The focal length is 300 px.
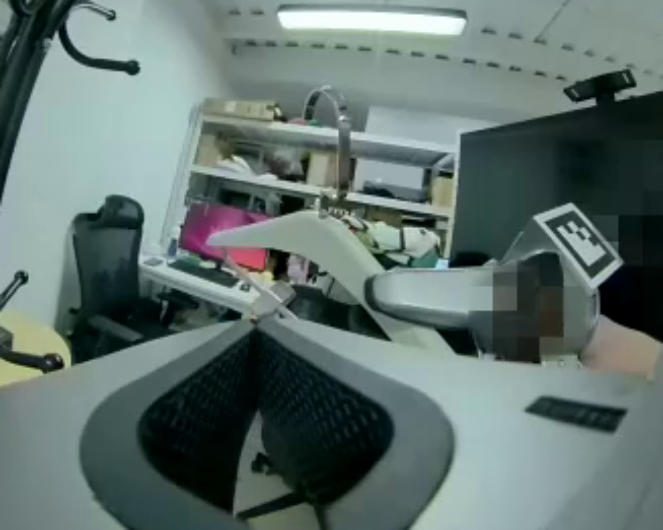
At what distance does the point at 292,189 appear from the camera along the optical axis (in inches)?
79.97

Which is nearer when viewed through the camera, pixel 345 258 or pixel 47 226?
pixel 345 258

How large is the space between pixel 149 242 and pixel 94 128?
1034 mm

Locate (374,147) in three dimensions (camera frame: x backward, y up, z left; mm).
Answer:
(-2178, 847, -341)

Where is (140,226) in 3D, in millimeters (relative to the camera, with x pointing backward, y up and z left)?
(-1491, 160, 1045)

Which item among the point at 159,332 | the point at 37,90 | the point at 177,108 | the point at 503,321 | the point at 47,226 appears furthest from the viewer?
the point at 177,108

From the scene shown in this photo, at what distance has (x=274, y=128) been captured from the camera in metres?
2.033

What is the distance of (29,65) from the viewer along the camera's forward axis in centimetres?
16.1

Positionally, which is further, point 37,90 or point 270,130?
point 270,130

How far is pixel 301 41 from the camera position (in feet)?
7.975

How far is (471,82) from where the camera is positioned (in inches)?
100.93

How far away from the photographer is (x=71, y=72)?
74.3 centimetres

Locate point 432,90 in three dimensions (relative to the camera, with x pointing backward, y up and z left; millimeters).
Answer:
(-2587, 1564, -1040)

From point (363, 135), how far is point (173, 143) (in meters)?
1.401

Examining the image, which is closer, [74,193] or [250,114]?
[74,193]

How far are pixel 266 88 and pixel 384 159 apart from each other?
144.0cm

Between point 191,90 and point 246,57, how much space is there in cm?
103.6

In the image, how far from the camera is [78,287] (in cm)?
119.9

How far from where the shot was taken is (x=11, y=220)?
728 mm

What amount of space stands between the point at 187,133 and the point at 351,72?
168.7 cm

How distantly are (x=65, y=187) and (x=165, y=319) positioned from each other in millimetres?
968

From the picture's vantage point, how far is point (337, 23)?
1527mm

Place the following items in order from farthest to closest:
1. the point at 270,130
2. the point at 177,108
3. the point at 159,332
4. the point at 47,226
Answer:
the point at 270,130 > the point at 177,108 > the point at 159,332 > the point at 47,226
